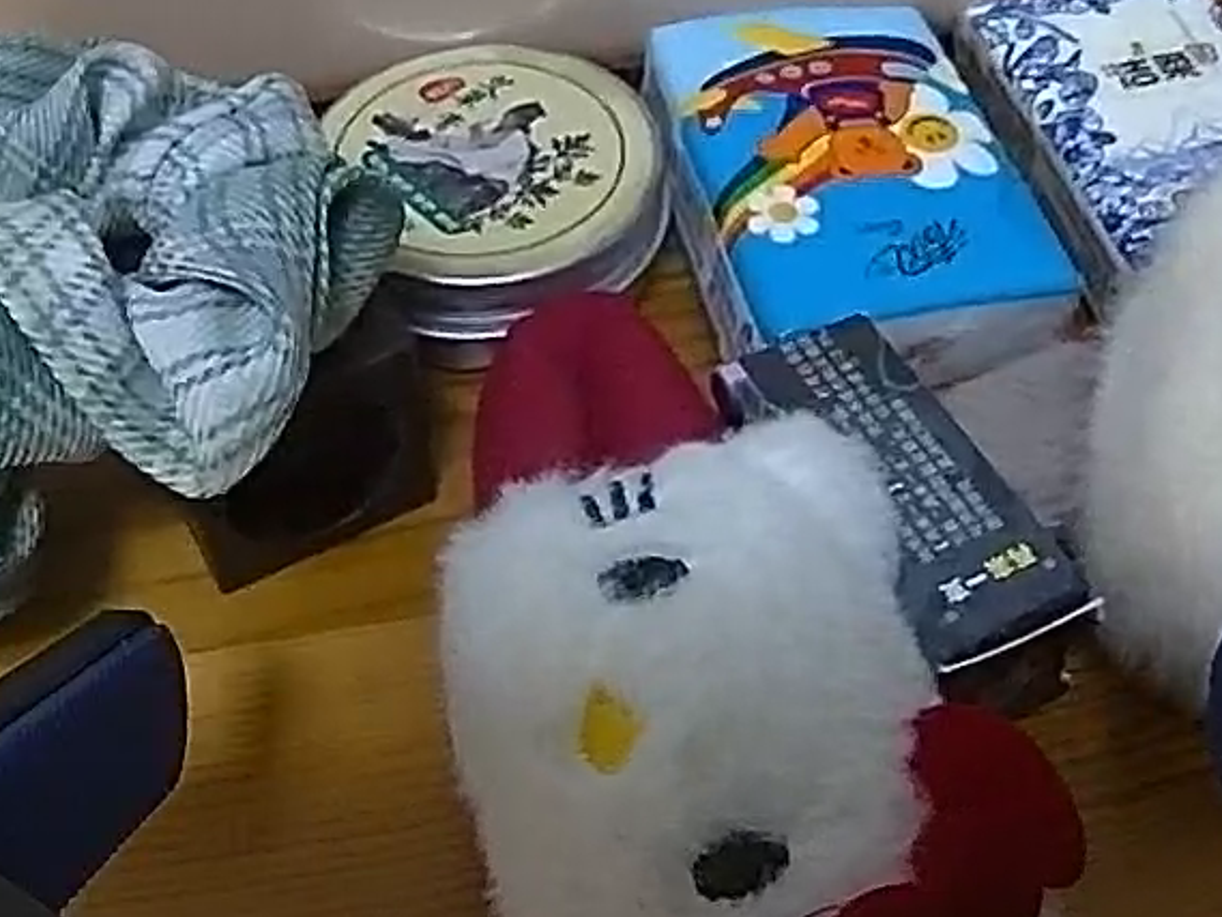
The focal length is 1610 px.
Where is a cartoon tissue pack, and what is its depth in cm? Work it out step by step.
Pixel: (845, 172)
Endpoints: (680, 190), (1003, 146)
Size in the image = √((1003 − 680)² + (190 − 146)²) = 326 px
True size ≈ 4.9 cm
Depth = focal length × true size ÷ size in the image = 1610 × 4.9 ÷ 326 = 24.2 cm
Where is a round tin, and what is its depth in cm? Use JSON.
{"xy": [501, 172], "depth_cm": 22.7}
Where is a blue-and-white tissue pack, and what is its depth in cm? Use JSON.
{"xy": [1135, 108], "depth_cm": 24.3}
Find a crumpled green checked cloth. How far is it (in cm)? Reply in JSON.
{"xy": [39, 280], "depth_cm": 15.9}
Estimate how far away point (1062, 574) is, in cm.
18.0
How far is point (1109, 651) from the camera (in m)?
0.198
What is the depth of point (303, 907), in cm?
16.9
